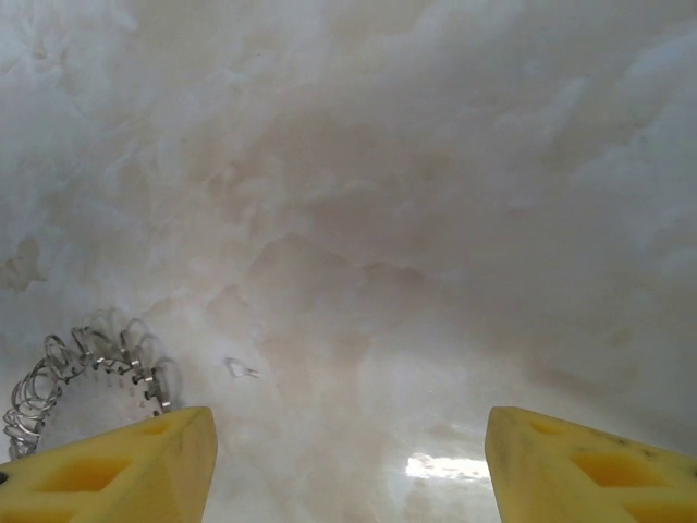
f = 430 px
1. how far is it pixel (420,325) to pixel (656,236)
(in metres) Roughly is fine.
0.06 m.
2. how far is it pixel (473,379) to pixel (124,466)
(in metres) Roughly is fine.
0.08 m.
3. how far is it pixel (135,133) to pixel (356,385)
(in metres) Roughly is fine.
0.14 m.
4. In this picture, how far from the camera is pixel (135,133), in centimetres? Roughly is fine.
18 cm.
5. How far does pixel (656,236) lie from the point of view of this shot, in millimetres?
92 mm.
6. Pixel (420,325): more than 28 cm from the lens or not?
No.
